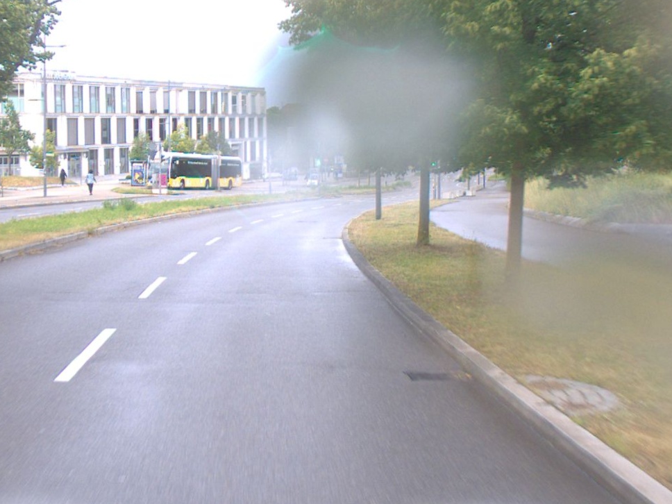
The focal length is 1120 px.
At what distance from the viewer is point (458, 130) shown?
12.9 meters

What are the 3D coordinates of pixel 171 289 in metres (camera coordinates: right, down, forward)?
(-2.29, 0.50, 15.50)

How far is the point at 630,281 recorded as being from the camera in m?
15.1

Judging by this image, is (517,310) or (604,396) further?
(517,310)

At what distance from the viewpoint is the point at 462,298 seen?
13662 mm

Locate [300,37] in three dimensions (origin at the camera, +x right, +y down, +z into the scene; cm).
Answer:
(-74, -423, 2301)

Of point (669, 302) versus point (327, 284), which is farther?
point (327, 284)

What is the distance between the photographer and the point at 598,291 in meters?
13.6

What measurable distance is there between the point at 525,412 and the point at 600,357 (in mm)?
1891

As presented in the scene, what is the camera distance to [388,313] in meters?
13.4

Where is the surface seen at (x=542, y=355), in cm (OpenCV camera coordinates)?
(171, 82, 954)

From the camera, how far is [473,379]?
9.05 metres

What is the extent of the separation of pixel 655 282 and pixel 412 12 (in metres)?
4.98

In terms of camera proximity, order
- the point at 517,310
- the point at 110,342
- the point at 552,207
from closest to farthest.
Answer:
the point at 110,342 → the point at 517,310 → the point at 552,207

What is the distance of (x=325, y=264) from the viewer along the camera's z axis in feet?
69.0

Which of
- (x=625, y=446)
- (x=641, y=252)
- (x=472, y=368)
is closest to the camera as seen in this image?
(x=625, y=446)

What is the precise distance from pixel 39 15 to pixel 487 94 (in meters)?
11.5

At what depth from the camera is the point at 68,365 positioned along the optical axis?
30.2 ft

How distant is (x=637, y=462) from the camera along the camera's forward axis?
6.03 meters

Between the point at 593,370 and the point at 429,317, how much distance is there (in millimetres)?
3343

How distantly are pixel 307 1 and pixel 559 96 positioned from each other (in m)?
10.2

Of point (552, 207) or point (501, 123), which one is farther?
point (552, 207)

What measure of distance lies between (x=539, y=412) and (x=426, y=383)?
1.51 metres
